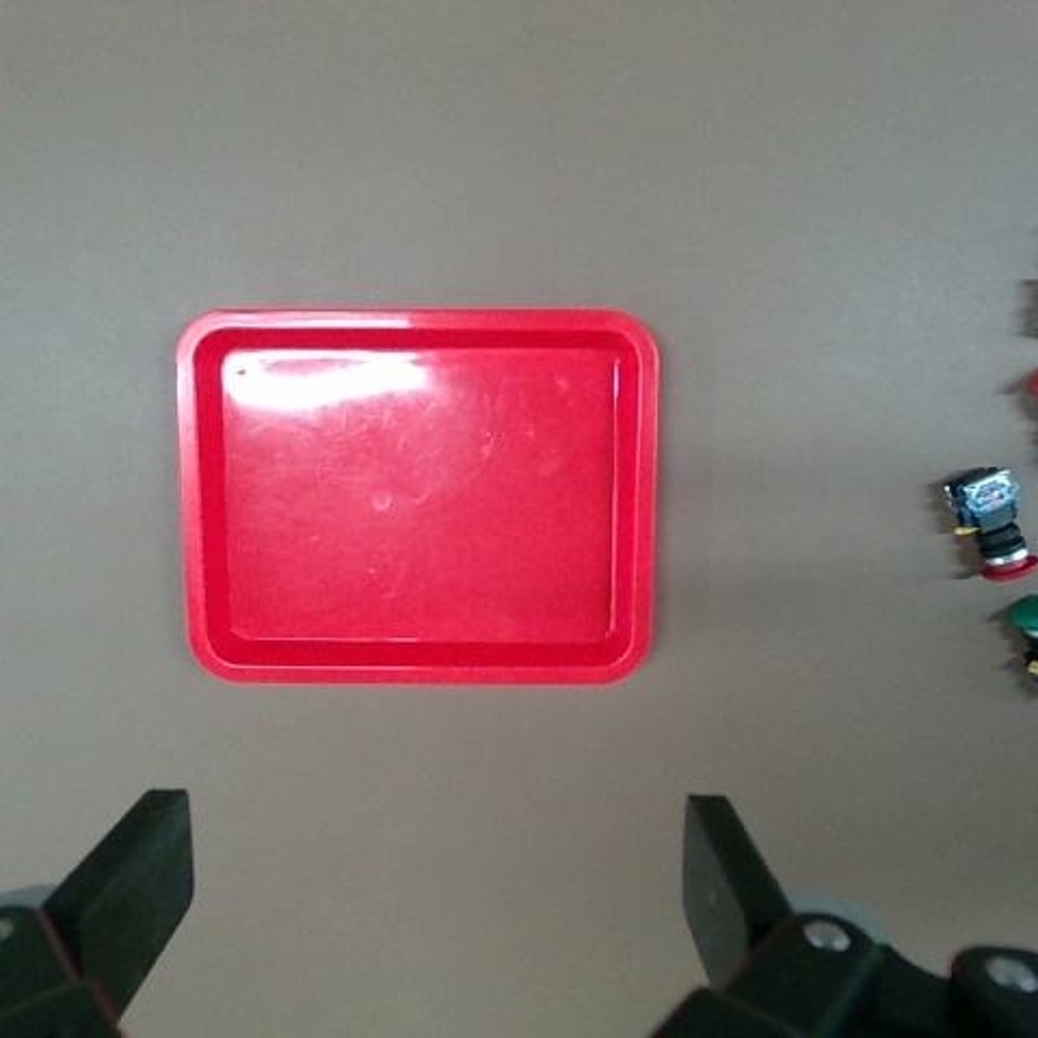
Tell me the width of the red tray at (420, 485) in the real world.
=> 13.2 inches
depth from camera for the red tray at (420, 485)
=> 24.3 inches
